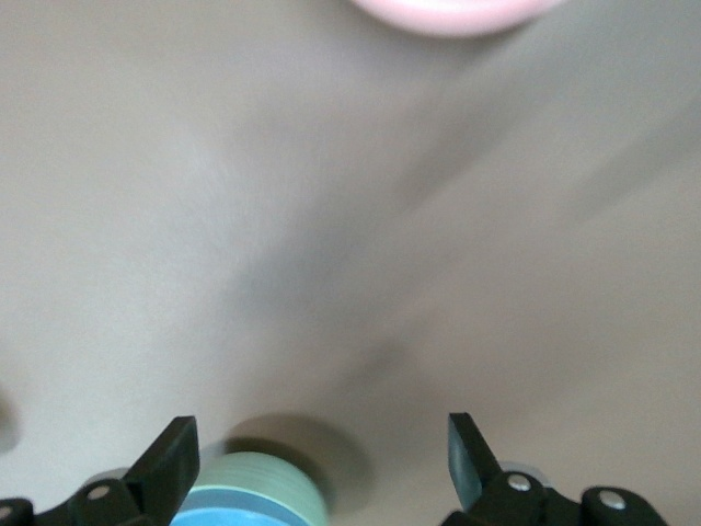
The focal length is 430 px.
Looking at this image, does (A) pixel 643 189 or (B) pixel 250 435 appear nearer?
(A) pixel 643 189

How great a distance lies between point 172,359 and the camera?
329 mm

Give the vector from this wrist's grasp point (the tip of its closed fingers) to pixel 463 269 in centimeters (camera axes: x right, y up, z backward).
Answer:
(7.7, 5.7, -9.1)

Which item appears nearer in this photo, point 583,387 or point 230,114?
point 230,114

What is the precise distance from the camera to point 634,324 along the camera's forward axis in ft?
0.833

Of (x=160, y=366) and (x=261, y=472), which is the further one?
(x=160, y=366)

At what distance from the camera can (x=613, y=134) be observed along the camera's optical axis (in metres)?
0.210

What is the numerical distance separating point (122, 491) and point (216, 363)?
0.743 feet

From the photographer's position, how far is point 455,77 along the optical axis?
0.681 feet

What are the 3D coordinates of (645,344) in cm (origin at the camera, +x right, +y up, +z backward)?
(18.0, -4.9, -25.9)

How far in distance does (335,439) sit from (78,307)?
0.737 ft

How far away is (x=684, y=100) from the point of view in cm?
19.9

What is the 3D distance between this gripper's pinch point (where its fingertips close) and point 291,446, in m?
0.218

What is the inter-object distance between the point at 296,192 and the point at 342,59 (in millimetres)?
76

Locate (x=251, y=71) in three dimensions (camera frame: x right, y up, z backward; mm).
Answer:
(-54, 102, -222)

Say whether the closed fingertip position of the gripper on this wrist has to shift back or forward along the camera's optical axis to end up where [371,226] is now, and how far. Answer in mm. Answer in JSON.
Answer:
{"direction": "forward", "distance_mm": 88}

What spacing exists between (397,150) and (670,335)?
7.86 inches

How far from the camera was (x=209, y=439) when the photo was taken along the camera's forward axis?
369mm

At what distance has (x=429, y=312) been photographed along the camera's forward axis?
27.3cm

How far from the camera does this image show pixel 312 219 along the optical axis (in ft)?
0.838

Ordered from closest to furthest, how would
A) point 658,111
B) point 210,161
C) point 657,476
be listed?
point 658,111, point 210,161, point 657,476

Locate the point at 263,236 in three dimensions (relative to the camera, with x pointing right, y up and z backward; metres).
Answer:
(-0.056, 0.018, -0.266)

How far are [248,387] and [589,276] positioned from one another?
0.826ft

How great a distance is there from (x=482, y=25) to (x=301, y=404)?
277 mm

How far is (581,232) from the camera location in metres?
0.234

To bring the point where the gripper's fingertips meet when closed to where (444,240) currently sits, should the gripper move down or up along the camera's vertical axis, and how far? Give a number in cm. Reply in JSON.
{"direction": "up", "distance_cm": 7.4}

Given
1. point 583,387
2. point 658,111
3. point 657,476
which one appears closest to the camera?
point 658,111
